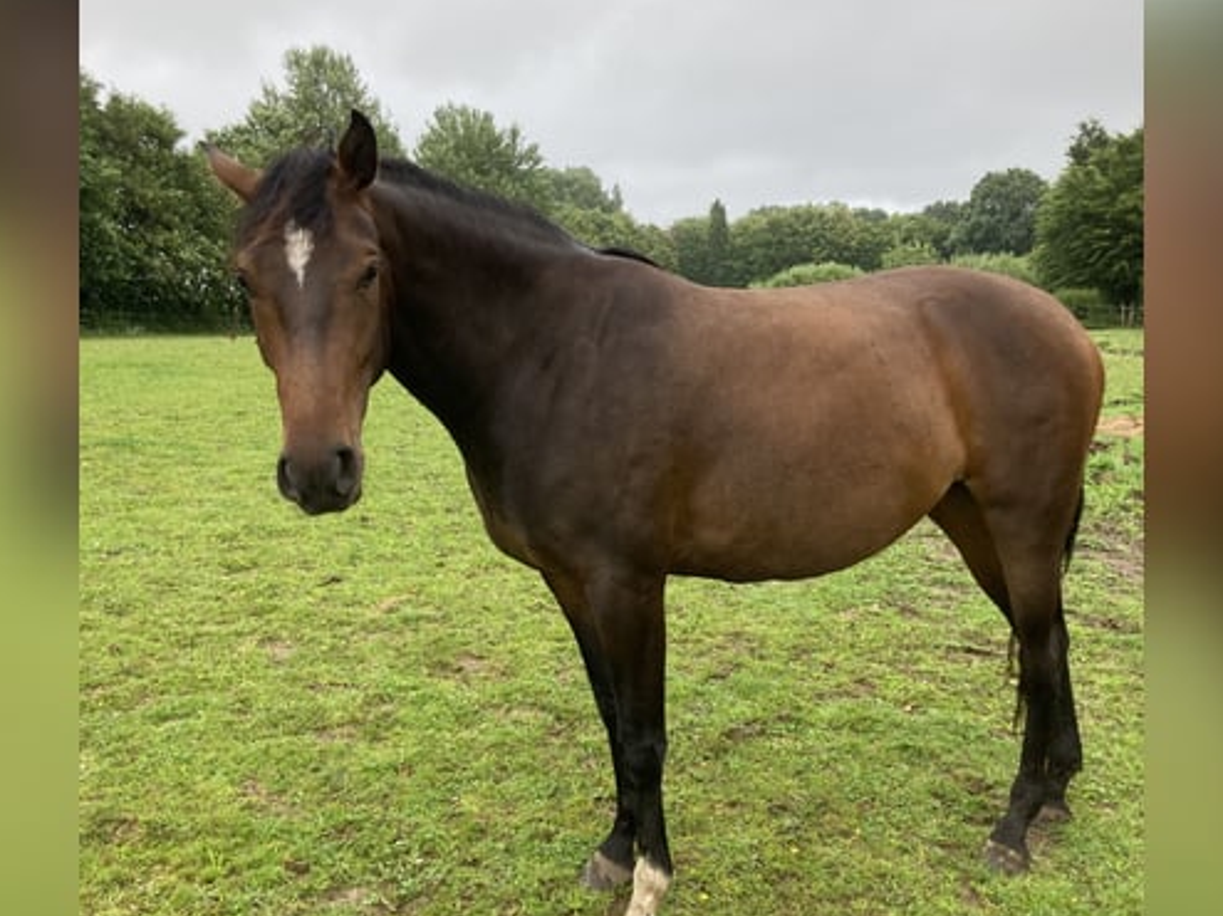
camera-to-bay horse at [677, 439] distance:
2.35 metres
